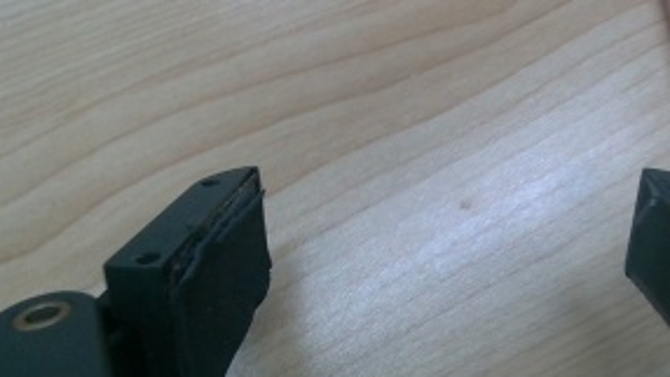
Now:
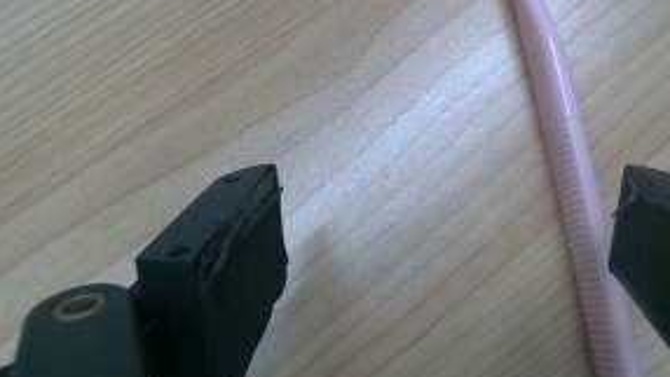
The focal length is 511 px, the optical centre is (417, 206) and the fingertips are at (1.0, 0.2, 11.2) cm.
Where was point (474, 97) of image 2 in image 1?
[620, 49]
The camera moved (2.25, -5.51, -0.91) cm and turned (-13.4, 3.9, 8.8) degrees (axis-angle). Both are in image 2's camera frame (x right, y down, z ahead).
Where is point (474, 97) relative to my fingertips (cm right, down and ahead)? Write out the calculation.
Match in image 1: (620, 49)
Lens distortion: small
With the camera's turn undone = (620, 49) rotated by (13.4, -3.9, -8.8) degrees = (563, -119)
Shift in y = -119 - 97 = -216 px
Pixels from centre = -119 - 206 = -325 px
Depth = (focal length × move down - pixels from centre × move ahead) / shift = (511 × (-5.51) - (-325) × (-0.91)) / (-216) = (-2815.61 - 295.75) / (-216) = -3111.36 / (-216) = 14.4 cm
Right of the camera = (x - centre x) × depth / focal length = (474 - 417) × 14.4 / 511 = 1.6 cm
Down from the camera = (y - centre y) × depth / focal length = (97 - 206) × 14.4 / 511 = -3.1 cm
Offset = (right, down, depth) - fingertips = (1.6, -3.1, 14.4) - (1.0, 0.2, 11.2) = (0.6, -3.3, 3.2) cm
If I closed now, would that point be between the fingertips? no
